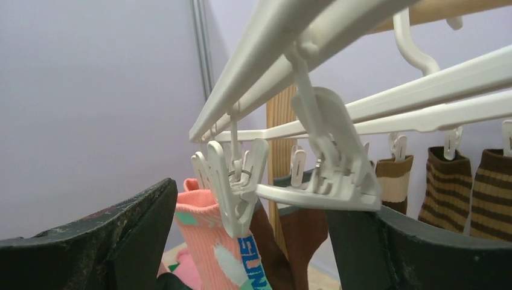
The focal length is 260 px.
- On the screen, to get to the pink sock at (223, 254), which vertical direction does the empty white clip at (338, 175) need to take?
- down
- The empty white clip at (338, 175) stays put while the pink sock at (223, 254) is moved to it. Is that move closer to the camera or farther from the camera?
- closer
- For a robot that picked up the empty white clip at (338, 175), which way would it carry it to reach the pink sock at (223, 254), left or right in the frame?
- left
